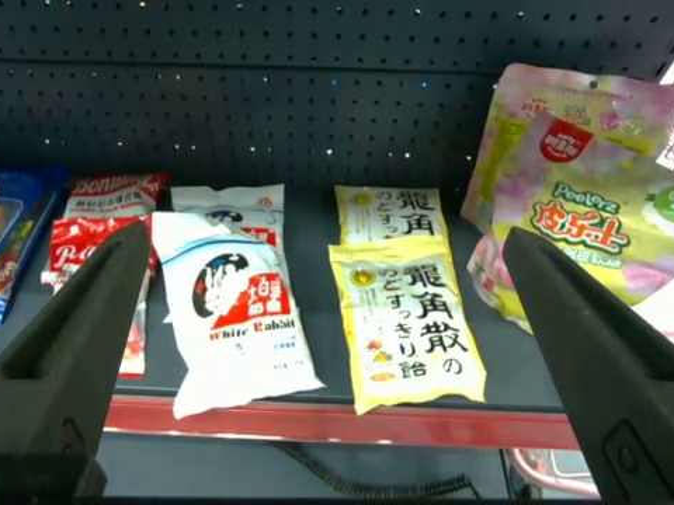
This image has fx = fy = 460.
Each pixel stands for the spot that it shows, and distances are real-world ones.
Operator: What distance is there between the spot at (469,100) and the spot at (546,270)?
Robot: 380 mm
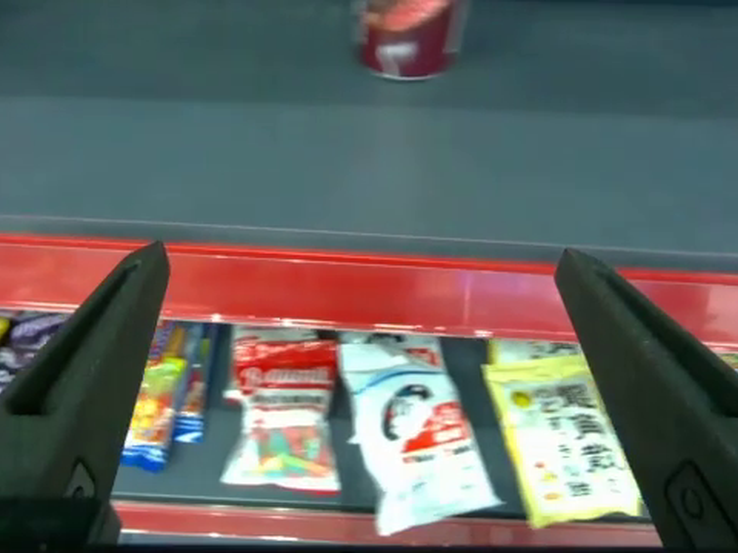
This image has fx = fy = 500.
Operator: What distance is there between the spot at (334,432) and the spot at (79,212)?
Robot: 373 mm
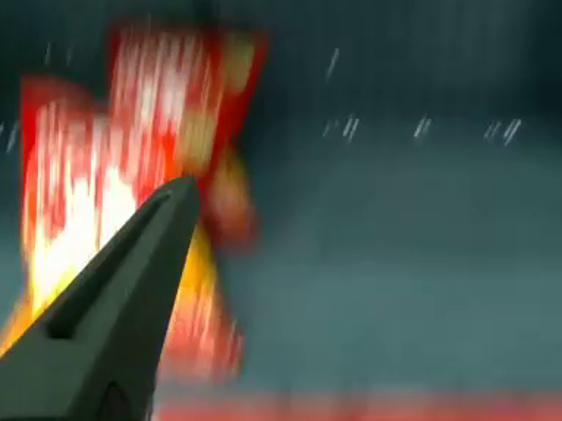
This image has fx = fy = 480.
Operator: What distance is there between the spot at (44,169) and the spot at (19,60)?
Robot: 197 mm
